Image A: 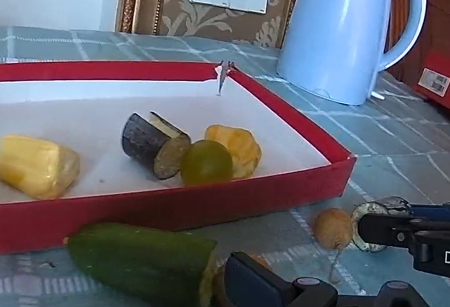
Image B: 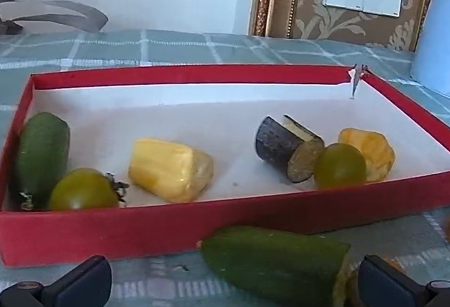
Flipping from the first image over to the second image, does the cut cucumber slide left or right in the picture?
Right.
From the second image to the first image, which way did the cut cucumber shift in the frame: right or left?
Left.
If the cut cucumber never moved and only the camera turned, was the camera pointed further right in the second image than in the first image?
No.
